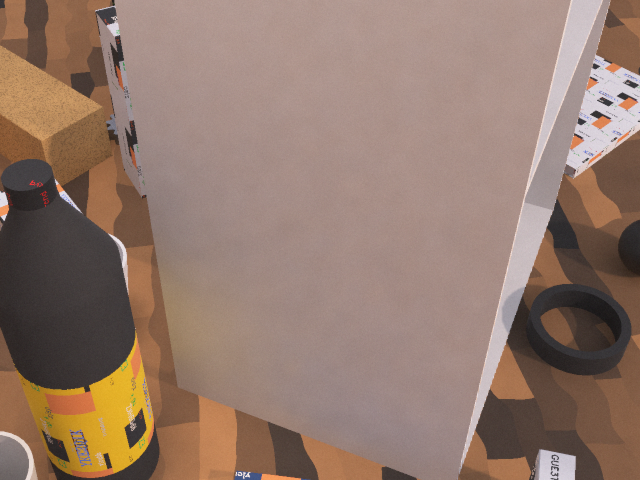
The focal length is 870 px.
Prompt: does the point at 15,221 sit further than 10 inches away from the lens
[A] No
[B] Yes
Response: [B]

Prompt: Let me know the depth of the bottle at 72,333.
[A] 22.1 inches
[B] 38.0 inches
Response: [A]

Prompt: If I'm looking through this camera, how far away is the point at 434,419?
[A] 13.0 inches
[B] 26.1 inches
Response: [B]

Prompt: Say the depth of the point at 551,178.
[A] 24.2 inches
[B] 36.7 inches
Response: [B]

Prompt: So how far away from us is the point at 540,310 in this picture?
[A] 20.2 inches
[B] 32.7 inches
Response: [B]

Prompt: Find the depth of the point at 406,310.
[A] 54.2 inches
[B] 23.4 inches
[C] 35.7 inches
Response: [B]

Prompt: Not the pixel distance, the real one: how far is the point at 434,419 from the bottle at 72,333?
[A] 22.4 inches
[B] 11.0 inches
[C] 45.9 inches
[D] 5.4 inches
Response: [B]

